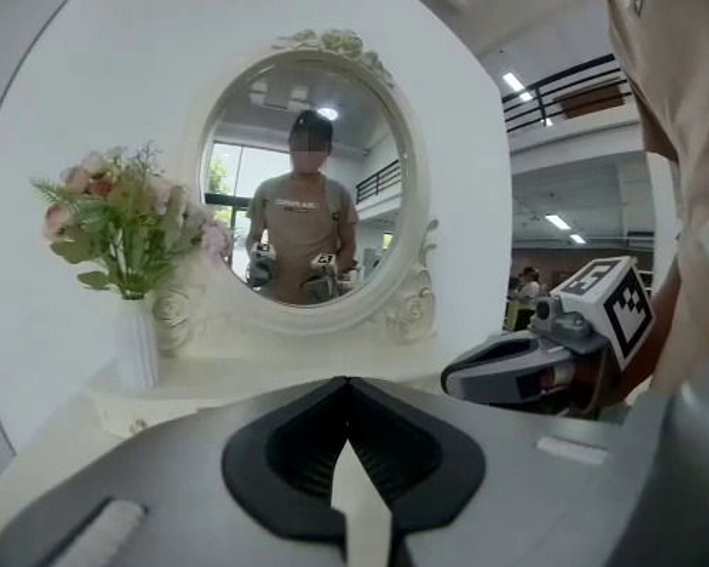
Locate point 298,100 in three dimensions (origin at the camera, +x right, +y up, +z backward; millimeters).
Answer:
(-117, 397, -372)

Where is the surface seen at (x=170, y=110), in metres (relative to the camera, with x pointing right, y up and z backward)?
(-0.345, 0.327, -0.256)

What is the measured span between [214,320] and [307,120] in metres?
0.444

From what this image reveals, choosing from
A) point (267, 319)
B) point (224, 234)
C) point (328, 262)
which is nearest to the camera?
point (224, 234)

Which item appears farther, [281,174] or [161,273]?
[281,174]

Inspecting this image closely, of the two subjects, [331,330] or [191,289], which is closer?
[191,289]

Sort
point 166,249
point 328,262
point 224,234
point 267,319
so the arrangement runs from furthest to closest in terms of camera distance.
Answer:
point 328,262 > point 267,319 > point 224,234 > point 166,249

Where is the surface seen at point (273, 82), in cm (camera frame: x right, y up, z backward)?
(-17.1, 43.6, -34.0)

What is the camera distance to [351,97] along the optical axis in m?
0.419

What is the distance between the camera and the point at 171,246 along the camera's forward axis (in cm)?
23.4

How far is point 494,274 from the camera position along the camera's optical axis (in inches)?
30.66

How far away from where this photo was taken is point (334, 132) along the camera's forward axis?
41.4cm

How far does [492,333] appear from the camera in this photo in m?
0.827

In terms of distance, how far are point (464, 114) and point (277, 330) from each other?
0.910m

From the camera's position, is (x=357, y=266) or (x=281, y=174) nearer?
(x=281, y=174)

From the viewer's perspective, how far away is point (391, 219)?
0.494 meters

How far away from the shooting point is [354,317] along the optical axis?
44.2cm

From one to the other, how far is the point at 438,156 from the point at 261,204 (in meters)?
0.500

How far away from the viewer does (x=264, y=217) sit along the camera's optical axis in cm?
37.9

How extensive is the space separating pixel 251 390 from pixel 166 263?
22.5 centimetres

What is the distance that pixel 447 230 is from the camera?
58.4cm

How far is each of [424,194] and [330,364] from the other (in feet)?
1.442

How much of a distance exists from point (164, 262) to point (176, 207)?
0.084 meters
